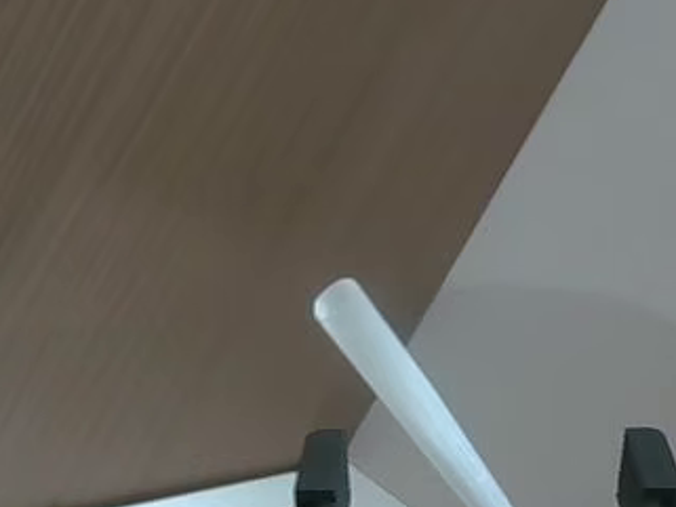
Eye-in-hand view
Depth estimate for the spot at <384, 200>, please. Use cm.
58.9 cm
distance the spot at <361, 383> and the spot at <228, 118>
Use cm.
38.3 cm
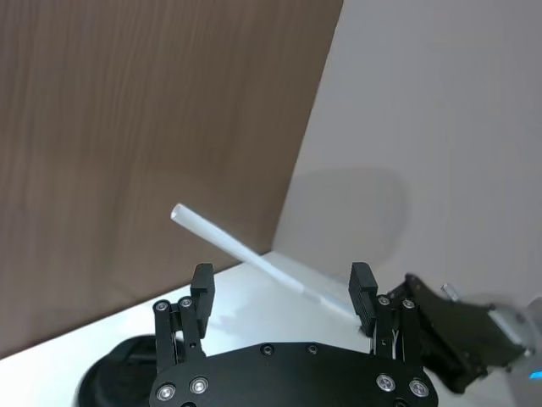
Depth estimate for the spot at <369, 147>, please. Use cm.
68.8 cm
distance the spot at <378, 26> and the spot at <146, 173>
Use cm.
51.7 cm
